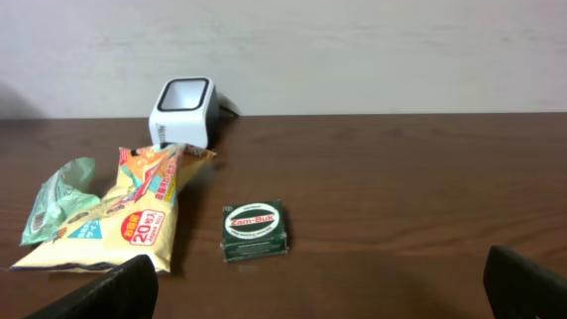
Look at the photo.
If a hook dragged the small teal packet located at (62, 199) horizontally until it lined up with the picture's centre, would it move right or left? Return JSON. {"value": "right"}
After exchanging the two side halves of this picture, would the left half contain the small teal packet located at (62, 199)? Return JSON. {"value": "no"}
